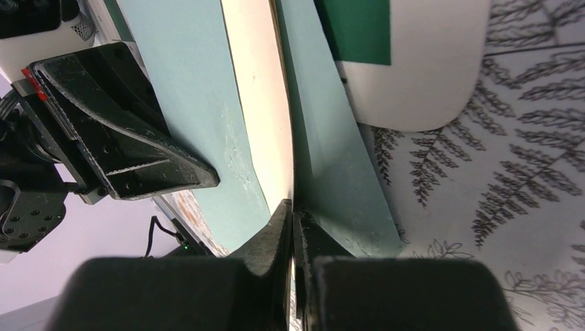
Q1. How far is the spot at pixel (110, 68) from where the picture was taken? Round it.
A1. 20 centimeters

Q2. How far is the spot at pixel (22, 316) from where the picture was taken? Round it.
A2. 39 centimeters

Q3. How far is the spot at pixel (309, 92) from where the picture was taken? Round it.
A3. 10 centimeters

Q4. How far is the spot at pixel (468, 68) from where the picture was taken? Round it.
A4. 6 centimeters

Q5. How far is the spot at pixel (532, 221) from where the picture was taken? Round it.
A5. 7 centimeters

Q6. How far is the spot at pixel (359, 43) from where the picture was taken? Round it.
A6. 8 centimeters

